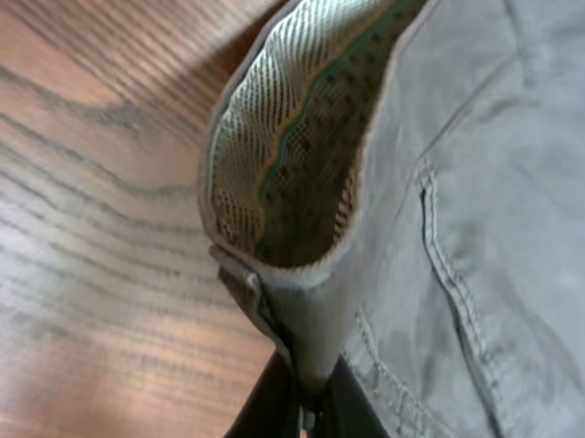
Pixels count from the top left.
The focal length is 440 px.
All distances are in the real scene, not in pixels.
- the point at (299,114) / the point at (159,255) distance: 2.7 inches
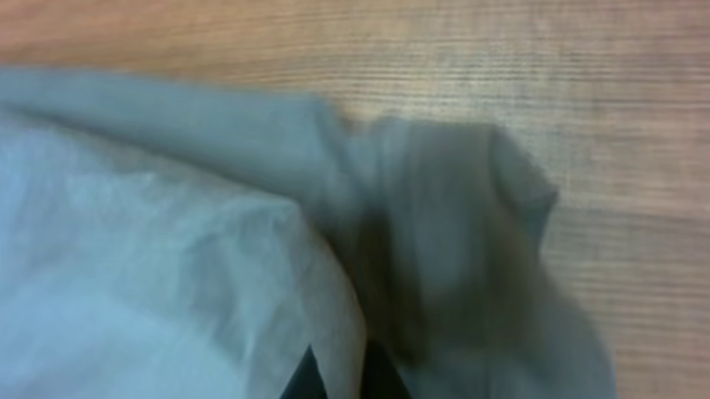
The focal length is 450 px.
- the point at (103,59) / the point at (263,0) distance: 2.6 inches
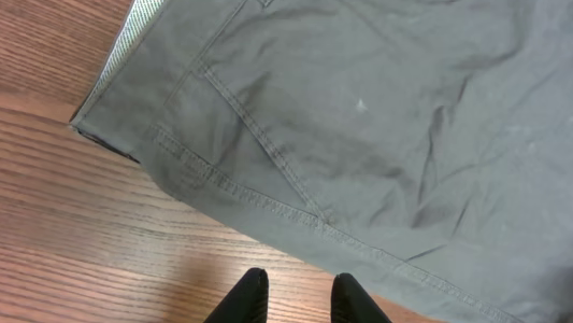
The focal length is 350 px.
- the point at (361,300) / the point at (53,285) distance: 11.8 inches
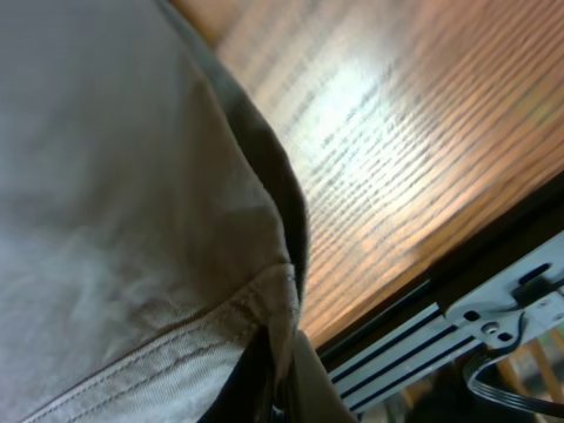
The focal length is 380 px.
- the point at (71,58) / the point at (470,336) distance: 9.5 inches
